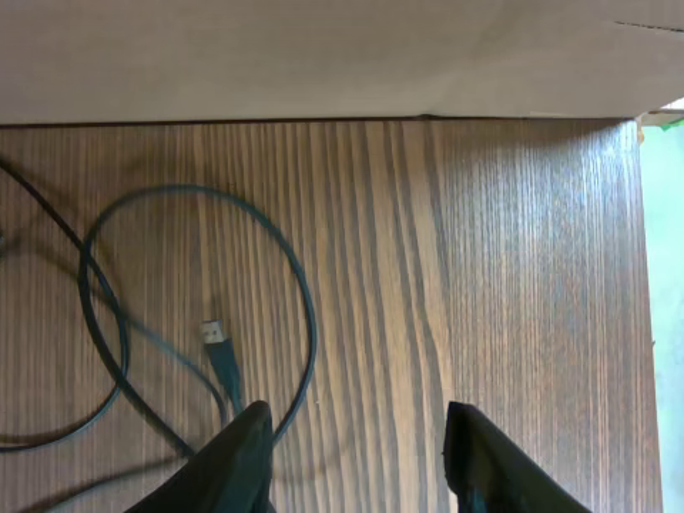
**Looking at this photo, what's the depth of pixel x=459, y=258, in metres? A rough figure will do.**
0.29 m

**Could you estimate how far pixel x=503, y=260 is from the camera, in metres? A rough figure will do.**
0.29 m

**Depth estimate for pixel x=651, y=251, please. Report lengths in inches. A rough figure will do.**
46 in

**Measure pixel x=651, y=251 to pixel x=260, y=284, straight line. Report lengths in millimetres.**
1247 mm

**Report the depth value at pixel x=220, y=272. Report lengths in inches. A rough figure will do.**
11 in

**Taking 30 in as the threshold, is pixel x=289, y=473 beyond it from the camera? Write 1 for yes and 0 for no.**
0

